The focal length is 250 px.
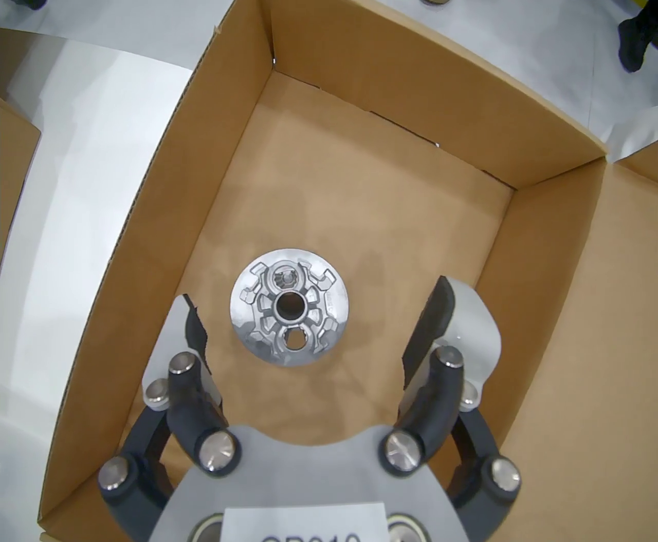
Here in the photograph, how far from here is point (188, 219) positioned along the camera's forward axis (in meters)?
0.155

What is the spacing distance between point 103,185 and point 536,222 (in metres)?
0.316

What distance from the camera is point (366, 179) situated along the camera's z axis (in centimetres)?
19.0

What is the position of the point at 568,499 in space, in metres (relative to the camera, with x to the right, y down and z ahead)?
(0.135, 0.128, 0.119)

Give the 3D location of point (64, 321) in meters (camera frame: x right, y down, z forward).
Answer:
(-0.194, 0.040, 0.172)

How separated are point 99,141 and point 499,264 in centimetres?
31.5

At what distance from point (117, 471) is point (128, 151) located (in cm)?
20.1

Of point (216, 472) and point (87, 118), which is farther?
point (87, 118)

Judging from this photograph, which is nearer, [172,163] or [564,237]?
[172,163]

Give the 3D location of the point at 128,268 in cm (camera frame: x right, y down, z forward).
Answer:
(-9.7, 0.1, 11.8)

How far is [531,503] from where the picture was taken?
12.1cm

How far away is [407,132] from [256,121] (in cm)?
11.5

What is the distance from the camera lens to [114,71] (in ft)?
0.559

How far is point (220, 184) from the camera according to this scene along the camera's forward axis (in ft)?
0.580

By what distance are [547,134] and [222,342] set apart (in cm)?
25.3

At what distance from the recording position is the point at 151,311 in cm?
15.6

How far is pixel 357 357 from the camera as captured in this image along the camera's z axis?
0.197 meters

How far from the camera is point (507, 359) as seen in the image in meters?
0.149

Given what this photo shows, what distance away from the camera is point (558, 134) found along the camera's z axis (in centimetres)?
13.2

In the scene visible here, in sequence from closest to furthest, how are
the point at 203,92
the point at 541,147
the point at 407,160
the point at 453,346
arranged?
the point at 453,346 < the point at 203,92 < the point at 541,147 < the point at 407,160

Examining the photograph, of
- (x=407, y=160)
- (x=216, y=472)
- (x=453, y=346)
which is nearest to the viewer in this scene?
(x=216, y=472)

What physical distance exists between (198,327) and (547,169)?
23.4 centimetres

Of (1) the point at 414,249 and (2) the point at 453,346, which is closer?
(2) the point at 453,346
